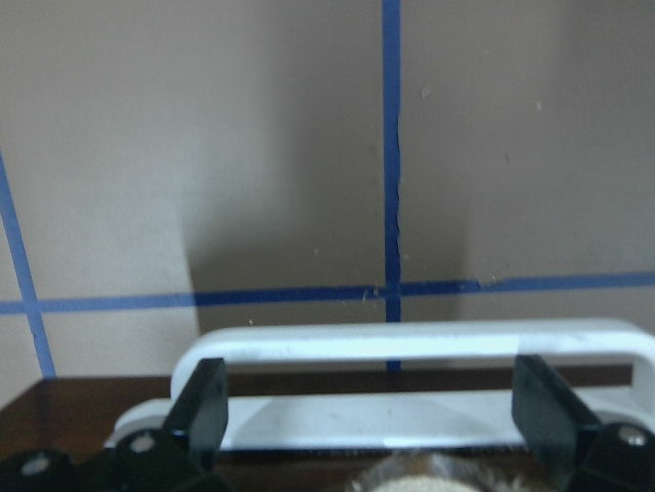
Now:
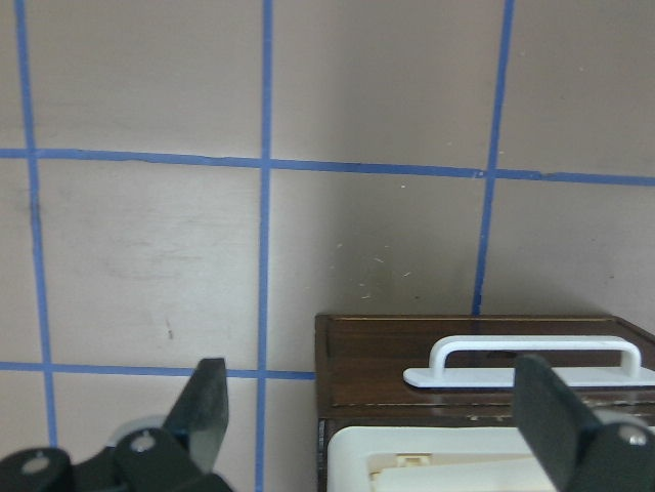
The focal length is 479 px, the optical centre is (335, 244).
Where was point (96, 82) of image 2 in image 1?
out of view
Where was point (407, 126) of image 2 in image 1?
[242, 232]
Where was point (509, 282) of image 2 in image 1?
hidden
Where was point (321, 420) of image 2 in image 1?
out of view
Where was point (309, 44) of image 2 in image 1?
[52, 119]
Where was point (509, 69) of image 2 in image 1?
[400, 120]
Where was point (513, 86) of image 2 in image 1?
[412, 149]
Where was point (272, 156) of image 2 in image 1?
[41, 296]
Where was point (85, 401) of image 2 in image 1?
out of view
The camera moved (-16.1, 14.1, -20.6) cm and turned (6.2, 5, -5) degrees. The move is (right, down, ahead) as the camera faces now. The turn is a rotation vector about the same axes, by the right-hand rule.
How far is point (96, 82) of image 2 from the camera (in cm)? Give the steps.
Same point in image 1: out of view, so can't triangulate
Depth ≈ 48.0 cm
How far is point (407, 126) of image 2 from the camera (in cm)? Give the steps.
Same point in image 1: (242, 232)
Lens distortion: small
With the camera's turn undone = (242, 232) rotated by (-6.2, -5, 5) degrees = (197, 274)
Parallax in x = 197 - 407 = -210 px
Pixels from centre = 197 - 335 = -138 px
Depth = (focal length * move right - pixels from centre * move ahead) / parallax = (479 * (-16.1) - (-138) * (-20.6)) / (-210) = (-7711.9 - 2842.8) / (-210) = -10554.7 / (-210) = 50.3 cm
